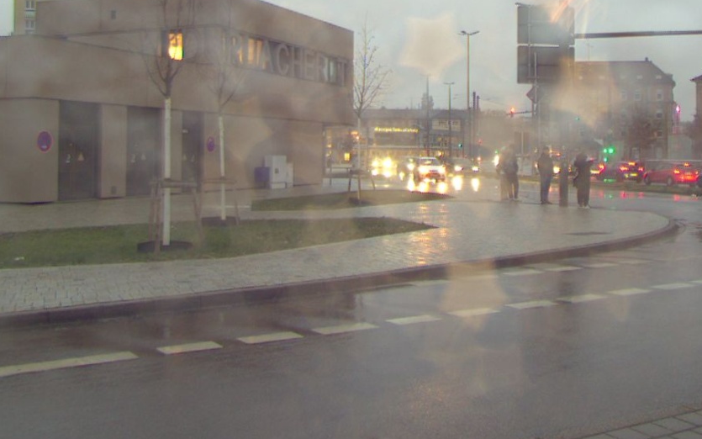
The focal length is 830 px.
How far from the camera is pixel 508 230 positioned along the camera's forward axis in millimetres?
14778

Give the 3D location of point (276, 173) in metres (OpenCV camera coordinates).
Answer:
(-3.12, -1.83, 34.51)

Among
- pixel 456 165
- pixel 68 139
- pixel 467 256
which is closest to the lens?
pixel 467 256

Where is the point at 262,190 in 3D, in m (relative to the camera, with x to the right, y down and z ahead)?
(-3.04, -0.95, 28.31)

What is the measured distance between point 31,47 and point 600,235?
1645cm

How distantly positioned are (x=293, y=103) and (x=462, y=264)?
2685cm

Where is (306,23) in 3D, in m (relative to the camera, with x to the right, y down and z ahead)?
(-2.07, -8.71, 37.57)

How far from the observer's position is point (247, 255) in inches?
443

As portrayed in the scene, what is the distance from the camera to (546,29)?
84.3ft

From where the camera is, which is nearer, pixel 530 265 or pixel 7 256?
pixel 530 265

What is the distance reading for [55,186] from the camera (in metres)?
23.4

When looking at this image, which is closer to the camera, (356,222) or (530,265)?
(530,265)

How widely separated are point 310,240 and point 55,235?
619 cm

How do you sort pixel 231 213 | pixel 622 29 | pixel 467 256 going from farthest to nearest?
pixel 622 29
pixel 231 213
pixel 467 256

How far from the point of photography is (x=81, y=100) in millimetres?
23202

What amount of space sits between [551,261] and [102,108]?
712 inches

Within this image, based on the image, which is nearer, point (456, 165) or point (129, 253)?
point (129, 253)

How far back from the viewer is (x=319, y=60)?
3897 cm

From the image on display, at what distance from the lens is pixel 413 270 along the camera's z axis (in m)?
10.3

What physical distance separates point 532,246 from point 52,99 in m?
16.3

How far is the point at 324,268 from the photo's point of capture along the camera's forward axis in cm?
972

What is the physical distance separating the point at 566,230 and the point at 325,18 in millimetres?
27116

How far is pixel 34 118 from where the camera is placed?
22.8 metres
